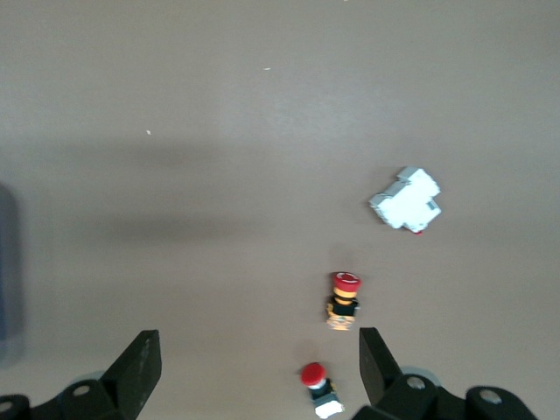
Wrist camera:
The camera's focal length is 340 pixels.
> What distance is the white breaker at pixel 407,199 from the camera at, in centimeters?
43.9 centimeters
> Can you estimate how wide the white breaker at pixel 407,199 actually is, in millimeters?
82 millimeters
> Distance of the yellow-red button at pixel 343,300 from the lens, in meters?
0.470 meters
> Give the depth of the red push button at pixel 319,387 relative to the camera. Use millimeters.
497 millimeters
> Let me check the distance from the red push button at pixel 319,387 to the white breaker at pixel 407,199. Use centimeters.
30.0 centimeters
